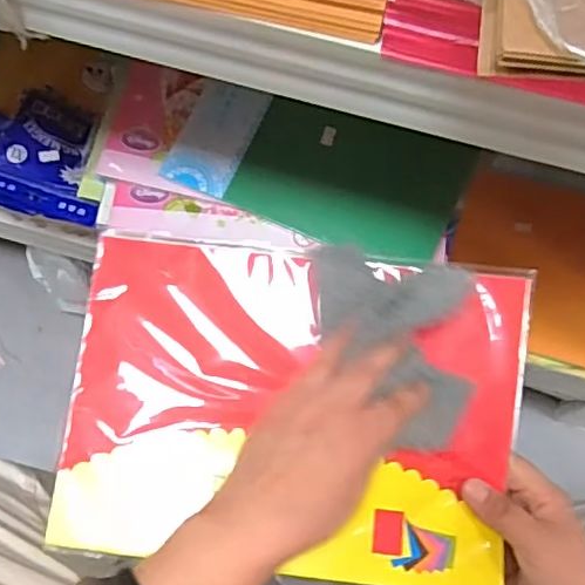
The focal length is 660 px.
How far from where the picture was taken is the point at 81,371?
17.60 inches

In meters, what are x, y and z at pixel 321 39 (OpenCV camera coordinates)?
(0.018, -0.159, 0.431)

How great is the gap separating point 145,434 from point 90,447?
0.04 metres

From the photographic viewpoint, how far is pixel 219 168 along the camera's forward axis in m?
0.69

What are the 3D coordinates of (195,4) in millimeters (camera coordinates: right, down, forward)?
(-62, -182, 433)

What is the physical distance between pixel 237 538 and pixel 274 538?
0.066 feet

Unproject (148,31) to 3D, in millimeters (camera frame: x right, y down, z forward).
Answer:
(-99, -179, 466)

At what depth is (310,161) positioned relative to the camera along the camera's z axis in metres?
0.74

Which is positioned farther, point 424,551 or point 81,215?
point 81,215

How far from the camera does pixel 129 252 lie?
467 mm

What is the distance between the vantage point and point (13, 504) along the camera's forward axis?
0.53m

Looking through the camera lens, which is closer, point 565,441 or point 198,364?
point 198,364

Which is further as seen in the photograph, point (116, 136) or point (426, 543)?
point (116, 136)

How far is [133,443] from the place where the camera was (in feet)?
1.44

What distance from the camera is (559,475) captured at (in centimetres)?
94.3

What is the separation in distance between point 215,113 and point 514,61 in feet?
1.62

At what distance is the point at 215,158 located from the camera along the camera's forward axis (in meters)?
0.69

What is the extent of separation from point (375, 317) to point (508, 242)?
45.8 cm

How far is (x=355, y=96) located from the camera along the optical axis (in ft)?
1.52

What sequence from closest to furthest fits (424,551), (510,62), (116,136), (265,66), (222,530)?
1. (510,62)
2. (222,530)
3. (424,551)
4. (265,66)
5. (116,136)

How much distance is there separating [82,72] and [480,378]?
23.95 inches

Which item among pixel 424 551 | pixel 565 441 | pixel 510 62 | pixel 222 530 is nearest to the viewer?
pixel 510 62

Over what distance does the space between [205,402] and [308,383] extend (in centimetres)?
8.7
